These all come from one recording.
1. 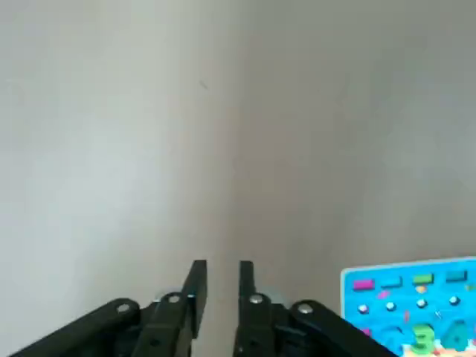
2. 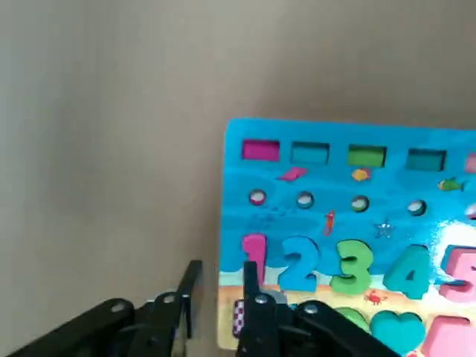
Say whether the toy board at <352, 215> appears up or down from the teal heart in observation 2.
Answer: up
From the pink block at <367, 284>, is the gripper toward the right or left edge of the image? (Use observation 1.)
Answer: left
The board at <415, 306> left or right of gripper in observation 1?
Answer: right
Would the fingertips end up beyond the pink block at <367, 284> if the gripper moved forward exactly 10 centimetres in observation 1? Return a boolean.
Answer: False
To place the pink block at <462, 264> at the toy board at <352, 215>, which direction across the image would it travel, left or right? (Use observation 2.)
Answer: left
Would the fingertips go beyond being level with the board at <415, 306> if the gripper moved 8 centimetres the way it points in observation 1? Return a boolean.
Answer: False
